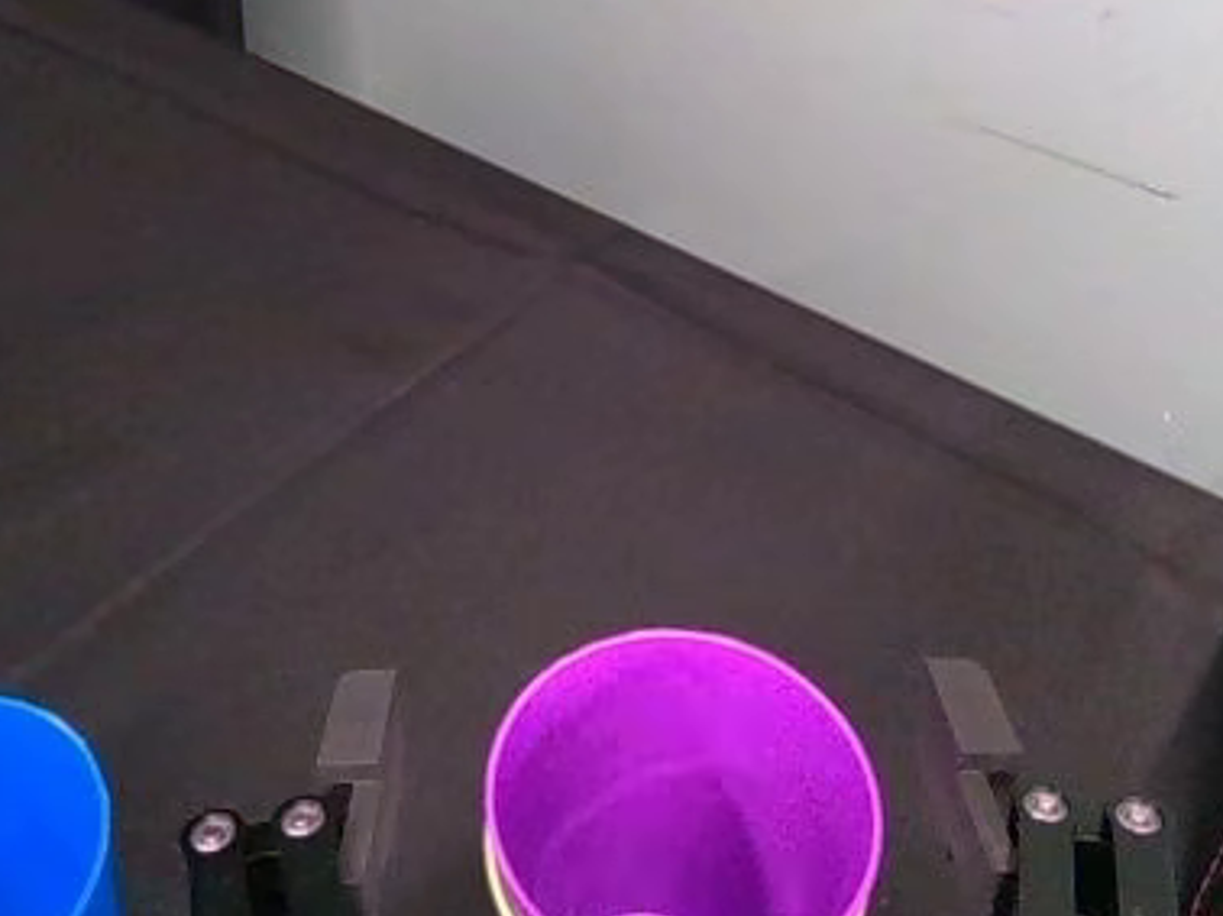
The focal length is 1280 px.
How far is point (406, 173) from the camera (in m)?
0.528
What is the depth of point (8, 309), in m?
0.447
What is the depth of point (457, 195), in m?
0.515
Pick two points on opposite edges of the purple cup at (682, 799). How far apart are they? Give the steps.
True size ≈ 6.5 cm
Endpoints: (483, 799), (878, 799)
Apparent size = 878 - 483 = 395 px
